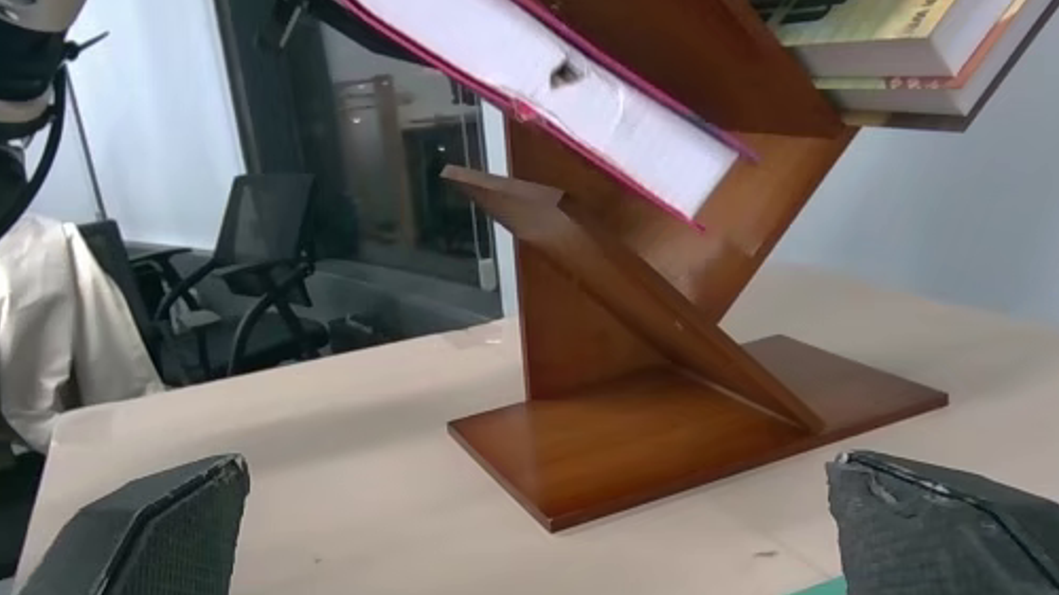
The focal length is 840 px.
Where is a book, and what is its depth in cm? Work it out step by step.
Pixel: (460, 22)
Endpoints: (493, 103), (550, 14)
Span in pixels = √((550 − 493)² + (103 − 14)²) = 106 px
True span ≈ 3.6 cm
Depth = focal length × true span ÷ span in pixels = 840 × 3.6 ÷ 106 = 28.5 cm
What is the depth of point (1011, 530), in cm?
7.1
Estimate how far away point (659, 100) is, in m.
0.311
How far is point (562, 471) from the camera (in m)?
0.490
